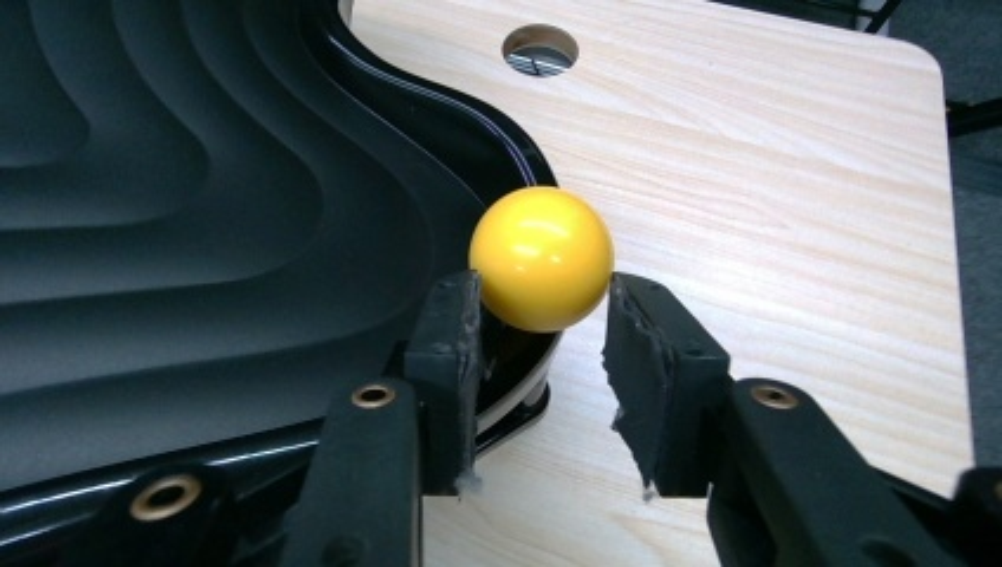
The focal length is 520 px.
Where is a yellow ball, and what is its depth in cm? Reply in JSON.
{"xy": [539, 246], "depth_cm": 11.3}
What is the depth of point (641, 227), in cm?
27.5
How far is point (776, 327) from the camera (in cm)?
25.0
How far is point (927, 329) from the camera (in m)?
0.249
